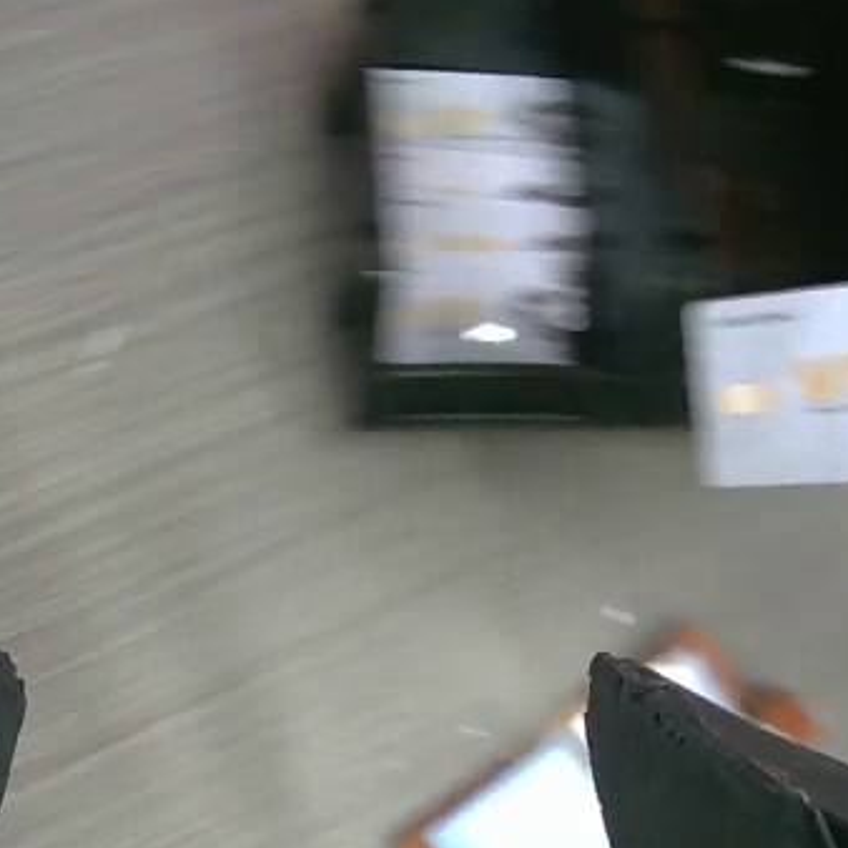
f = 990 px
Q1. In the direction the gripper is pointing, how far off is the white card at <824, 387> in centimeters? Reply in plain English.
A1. Still 10.7 centimetres.

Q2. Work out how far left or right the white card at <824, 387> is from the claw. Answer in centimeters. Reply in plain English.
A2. Looks like 13.0 centimetres to the right.

